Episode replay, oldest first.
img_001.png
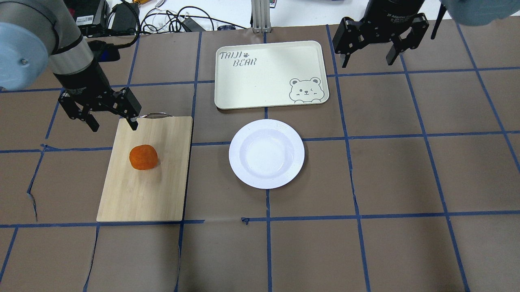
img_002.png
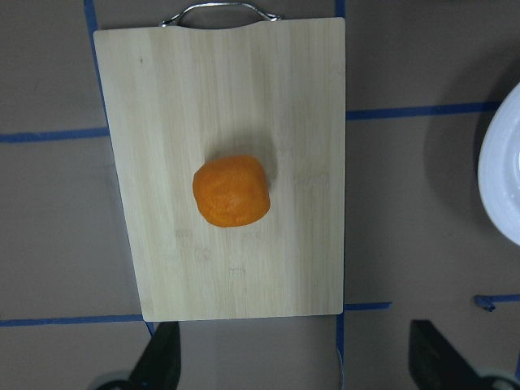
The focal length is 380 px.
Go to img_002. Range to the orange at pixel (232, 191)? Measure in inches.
13.4
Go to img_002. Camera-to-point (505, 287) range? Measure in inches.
18.1
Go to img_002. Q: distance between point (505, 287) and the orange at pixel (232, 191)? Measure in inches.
14.4
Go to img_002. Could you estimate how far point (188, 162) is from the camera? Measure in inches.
15.8
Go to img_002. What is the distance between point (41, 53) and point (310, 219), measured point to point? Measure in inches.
12.8
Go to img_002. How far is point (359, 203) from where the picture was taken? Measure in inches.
16.7
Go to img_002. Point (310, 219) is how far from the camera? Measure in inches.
16.7
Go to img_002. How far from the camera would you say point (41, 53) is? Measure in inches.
14.7
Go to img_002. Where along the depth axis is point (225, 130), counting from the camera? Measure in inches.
15.4
